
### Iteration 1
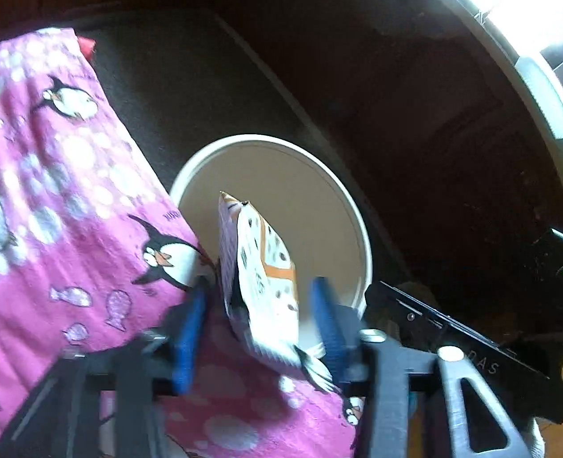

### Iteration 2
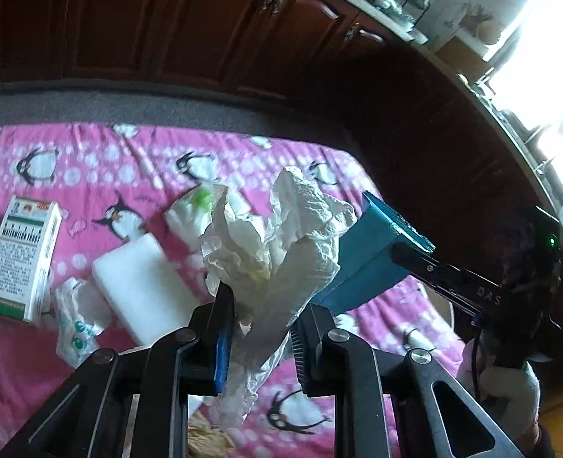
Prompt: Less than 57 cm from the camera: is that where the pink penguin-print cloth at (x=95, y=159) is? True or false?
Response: true

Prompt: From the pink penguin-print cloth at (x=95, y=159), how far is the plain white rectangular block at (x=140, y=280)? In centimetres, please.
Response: 15.6 cm

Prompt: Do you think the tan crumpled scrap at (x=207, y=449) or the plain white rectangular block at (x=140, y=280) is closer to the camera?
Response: the tan crumpled scrap

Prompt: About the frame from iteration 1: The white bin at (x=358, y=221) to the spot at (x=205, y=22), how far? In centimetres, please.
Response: 131.7 cm

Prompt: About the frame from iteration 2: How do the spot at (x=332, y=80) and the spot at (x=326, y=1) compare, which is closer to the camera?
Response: the spot at (x=326, y=1)

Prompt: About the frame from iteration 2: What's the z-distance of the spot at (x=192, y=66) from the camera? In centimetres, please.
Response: 100.5 cm

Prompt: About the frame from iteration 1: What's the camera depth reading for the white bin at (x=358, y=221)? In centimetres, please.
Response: 37.1 cm

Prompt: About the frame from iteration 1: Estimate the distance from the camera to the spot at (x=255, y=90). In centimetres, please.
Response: 102.6 cm

